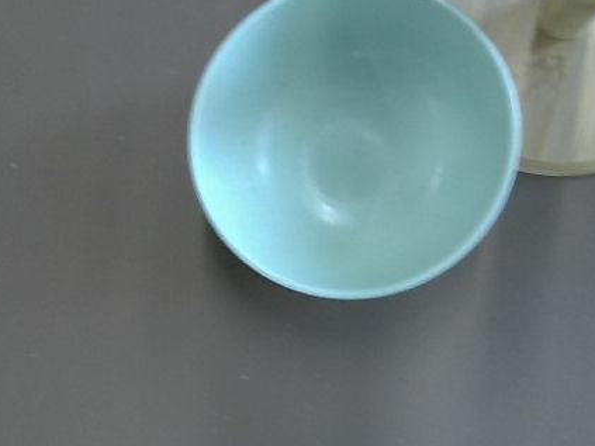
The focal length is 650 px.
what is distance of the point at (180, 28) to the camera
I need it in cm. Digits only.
33.9
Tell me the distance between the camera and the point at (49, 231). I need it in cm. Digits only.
34.2
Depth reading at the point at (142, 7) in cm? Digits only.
34.3
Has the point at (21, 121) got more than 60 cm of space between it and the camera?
Nope
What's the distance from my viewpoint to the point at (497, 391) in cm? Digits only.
30.6
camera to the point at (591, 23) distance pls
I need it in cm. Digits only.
30.0
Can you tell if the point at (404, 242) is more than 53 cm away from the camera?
Nope
